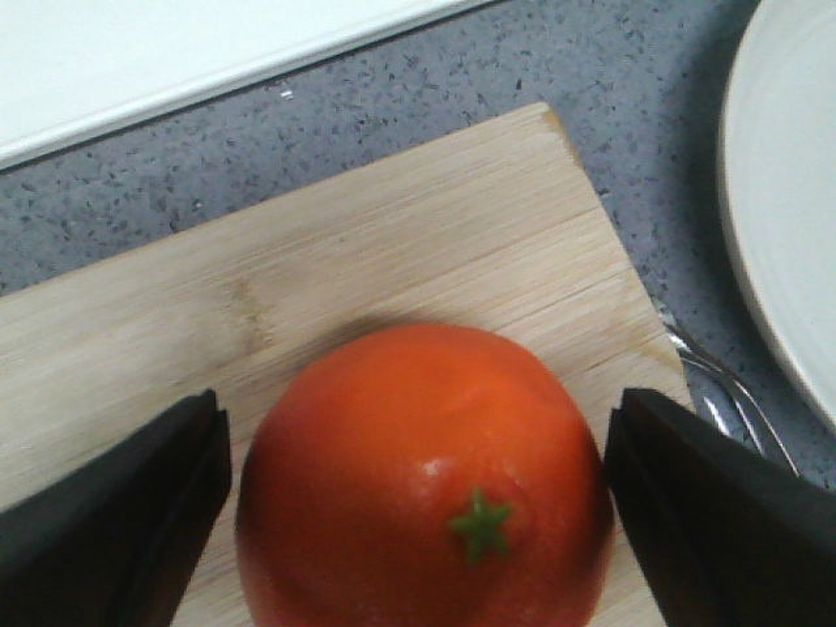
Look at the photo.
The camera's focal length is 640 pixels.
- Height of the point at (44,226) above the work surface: 0 centimetres
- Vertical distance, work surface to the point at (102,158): 0 centimetres
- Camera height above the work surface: 17 centimetres
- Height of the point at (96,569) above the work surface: 9 centimetres
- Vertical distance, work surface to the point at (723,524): 9 centimetres
